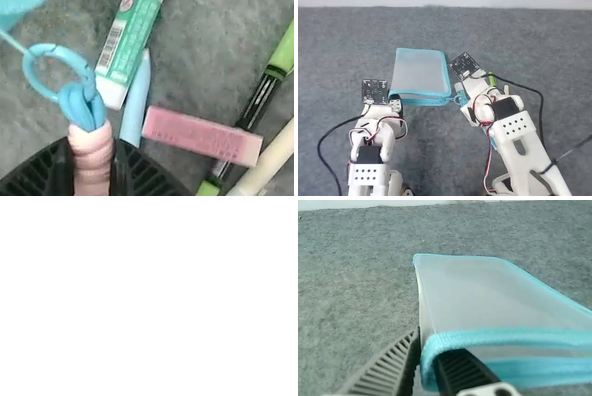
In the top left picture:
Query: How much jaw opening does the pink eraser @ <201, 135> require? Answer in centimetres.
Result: 1.7 centimetres
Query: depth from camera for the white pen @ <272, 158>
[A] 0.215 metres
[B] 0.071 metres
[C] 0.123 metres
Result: A
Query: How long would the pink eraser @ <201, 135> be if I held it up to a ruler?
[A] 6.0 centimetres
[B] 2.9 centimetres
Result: A
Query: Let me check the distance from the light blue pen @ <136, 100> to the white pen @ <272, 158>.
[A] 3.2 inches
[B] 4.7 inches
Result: A
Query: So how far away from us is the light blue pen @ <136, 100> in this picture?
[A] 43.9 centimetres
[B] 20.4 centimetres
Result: B
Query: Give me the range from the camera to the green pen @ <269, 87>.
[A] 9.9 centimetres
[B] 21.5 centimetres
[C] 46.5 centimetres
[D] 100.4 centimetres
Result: B
